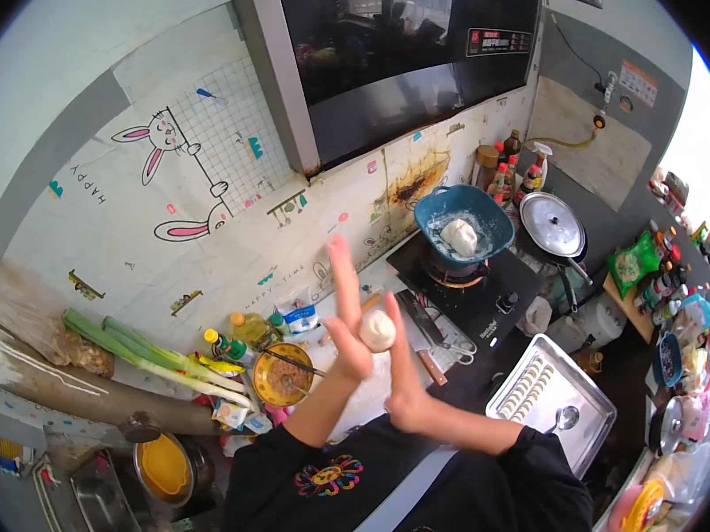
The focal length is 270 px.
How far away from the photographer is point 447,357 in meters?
0.741

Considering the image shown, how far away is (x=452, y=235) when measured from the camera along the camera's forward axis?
745 millimetres

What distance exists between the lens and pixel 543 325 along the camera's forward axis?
1.220 meters

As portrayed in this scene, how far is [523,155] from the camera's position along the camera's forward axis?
1.186 metres

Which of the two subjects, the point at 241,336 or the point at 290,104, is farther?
the point at 241,336

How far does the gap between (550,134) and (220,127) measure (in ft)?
4.404

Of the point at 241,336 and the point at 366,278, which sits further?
the point at 366,278

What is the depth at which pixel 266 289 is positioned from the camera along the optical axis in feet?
2.286

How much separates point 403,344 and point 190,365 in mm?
560

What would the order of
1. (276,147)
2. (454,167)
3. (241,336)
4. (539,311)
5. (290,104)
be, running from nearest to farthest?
(290,104) < (276,147) < (241,336) < (454,167) < (539,311)

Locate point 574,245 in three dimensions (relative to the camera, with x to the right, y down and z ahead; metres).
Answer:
(0.797, -0.086, 0.757)

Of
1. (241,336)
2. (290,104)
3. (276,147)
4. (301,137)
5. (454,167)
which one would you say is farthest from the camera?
(454,167)

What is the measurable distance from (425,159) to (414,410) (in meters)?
0.705

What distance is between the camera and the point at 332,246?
282 mm

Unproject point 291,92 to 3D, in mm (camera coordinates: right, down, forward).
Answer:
(-86, -246, 322)

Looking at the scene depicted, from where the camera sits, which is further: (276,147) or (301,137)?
(276,147)

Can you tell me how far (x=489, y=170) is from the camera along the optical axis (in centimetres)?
96.5

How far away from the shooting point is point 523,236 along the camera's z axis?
86.8 cm

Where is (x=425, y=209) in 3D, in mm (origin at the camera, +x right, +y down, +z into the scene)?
(210, -169, 791)

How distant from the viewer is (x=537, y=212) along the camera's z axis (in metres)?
0.844

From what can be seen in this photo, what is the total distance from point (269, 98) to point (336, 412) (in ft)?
1.509

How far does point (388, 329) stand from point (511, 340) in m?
1.492

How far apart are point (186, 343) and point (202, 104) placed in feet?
1.961
